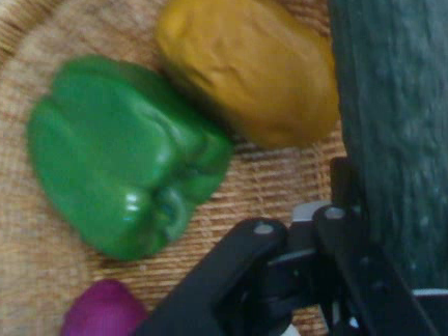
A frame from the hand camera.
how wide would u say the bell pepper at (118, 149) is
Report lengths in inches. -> 3.2in
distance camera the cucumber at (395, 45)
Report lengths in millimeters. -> 137mm
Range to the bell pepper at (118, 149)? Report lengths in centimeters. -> 24.9cm
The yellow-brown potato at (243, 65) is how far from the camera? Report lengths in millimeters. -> 256mm
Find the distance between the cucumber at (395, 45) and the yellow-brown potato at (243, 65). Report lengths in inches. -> 5.0in
